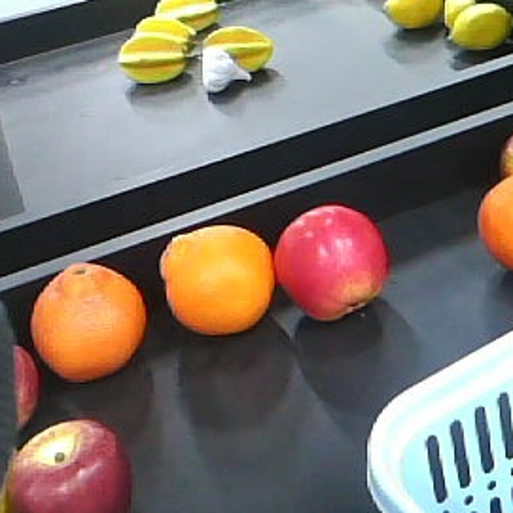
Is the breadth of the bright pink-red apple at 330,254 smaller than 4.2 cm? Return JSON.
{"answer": false}

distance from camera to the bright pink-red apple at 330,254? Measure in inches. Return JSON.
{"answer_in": 29.7}

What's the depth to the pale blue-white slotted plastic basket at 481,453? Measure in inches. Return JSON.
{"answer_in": 21.0}

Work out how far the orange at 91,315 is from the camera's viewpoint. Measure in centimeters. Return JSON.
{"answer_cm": 74.0}

